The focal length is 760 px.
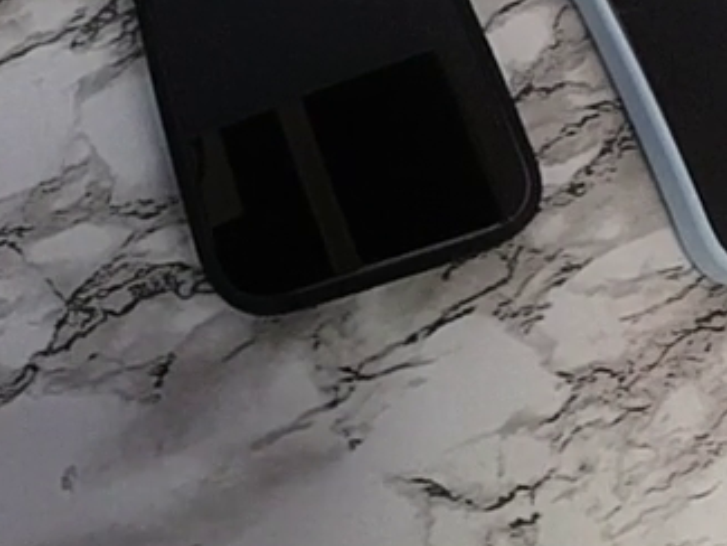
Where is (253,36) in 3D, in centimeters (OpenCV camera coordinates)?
(-2.5, -5.3, 16.5)

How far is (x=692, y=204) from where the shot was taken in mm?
162

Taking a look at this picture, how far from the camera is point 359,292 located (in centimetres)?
16.5

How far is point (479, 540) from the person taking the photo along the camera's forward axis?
0.15 m

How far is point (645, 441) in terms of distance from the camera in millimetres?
161

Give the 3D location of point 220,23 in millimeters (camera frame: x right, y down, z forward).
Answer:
(-33, -57, 165)

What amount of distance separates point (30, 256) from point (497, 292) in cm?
10.7

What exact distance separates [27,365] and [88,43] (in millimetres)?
80

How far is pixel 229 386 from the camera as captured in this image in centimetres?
15.9

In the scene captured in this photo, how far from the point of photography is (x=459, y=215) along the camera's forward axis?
15.9 cm

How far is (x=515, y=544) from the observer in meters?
0.15

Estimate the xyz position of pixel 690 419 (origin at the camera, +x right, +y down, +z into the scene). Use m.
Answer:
(0.076, 0.035, 0.163)

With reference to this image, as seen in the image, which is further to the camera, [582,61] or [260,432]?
[582,61]

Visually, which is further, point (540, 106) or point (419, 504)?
point (540, 106)

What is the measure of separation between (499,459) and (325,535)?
0.04 metres

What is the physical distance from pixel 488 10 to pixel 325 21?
45mm

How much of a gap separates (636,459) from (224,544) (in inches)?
3.64

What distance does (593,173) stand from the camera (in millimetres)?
174

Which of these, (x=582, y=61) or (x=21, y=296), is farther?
(x=582, y=61)

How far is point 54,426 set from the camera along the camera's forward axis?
6.09 inches

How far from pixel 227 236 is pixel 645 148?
103mm
